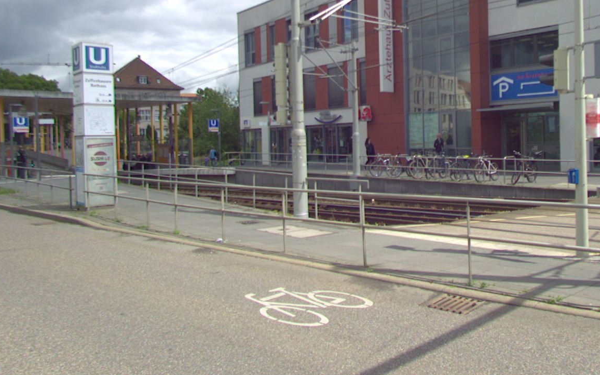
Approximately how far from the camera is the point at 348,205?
18.1 metres

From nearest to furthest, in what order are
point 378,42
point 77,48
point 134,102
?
point 77,48 < point 378,42 < point 134,102

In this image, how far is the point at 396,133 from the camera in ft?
93.0

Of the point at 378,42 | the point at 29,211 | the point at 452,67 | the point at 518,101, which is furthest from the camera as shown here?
the point at 378,42

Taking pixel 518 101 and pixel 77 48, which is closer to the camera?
pixel 77 48

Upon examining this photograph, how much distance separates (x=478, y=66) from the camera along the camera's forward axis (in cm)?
2398

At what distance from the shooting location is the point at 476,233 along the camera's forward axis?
9.55m

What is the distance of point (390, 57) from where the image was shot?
2788 cm

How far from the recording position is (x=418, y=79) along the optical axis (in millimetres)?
27135

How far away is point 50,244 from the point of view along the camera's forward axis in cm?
951

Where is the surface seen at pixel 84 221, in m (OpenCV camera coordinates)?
(-4.59, 0.67, 11.82)

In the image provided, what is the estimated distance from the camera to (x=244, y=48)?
42.5m

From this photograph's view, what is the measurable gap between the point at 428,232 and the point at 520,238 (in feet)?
5.73

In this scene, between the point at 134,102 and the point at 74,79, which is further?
the point at 134,102

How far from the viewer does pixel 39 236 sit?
10536 millimetres

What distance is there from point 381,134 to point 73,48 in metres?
19.1

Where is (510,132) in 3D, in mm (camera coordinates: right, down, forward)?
(10991, -2759, 25853)

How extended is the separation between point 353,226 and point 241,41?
33015 millimetres

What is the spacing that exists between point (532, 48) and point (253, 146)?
3265 cm

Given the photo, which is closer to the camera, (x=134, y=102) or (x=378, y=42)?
(x=378, y=42)

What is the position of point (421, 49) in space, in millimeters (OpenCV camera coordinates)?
(6562, -7225, 26894)

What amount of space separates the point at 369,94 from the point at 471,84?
688 cm

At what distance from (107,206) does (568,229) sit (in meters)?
10.6
